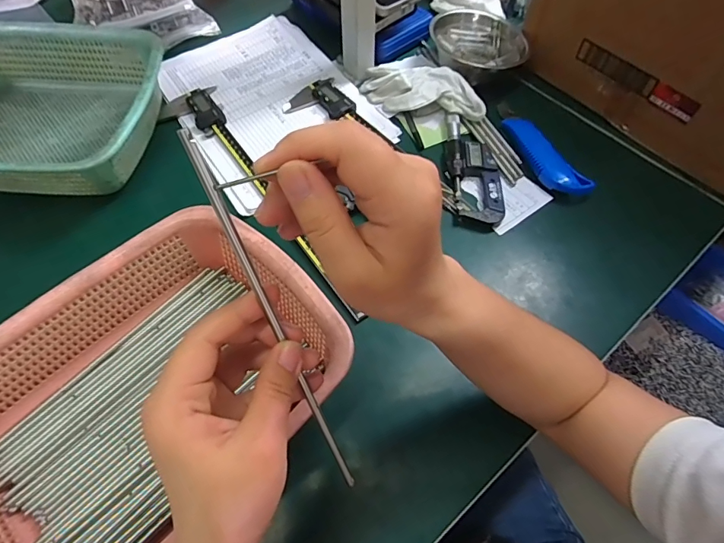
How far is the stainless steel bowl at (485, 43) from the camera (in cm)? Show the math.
Opposite edges: (431, 45), (528, 44)
Real size across the view ≈ 12.4 cm
Size in pixels = √((528 − 431)² + (45 − 44)²) = 97 px
Focal length ≈ 450 px
Distance from the camera = focal length × real size ÷ size in pixels = 450 × 12.4 ÷ 97 = 57.5 cm
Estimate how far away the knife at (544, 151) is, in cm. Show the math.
Opposite edges: (498, 105), (590, 193)
Real size across the view ≈ 14.6 cm
Size in pixels = √((590 − 498)² + (193 − 105)²) = 127 px
Distance from the camera = focal length × real size ÷ size in pixels = 450 × 14.6 ÷ 127 = 51.7 cm
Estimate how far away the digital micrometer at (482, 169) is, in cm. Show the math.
Opposite edges: (459, 116), (459, 216)
Real size across the view ≈ 11.3 cm
Size in pixels = 216 − 116 = 100 px
Distance from the camera = focal length × real size ÷ size in pixels = 450 × 11.3 ÷ 100 = 50.9 cm
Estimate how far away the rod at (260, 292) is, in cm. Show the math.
Opposite edges: (186, 131), (354, 486)
Real size across the view ≈ 20.2 cm
Size in pixels = √((354 − 186)² + (486 − 131)²) = 393 px
Distance from the camera = focal length × real size ÷ size in pixels = 450 × 20.2 ÷ 393 = 23.1 cm
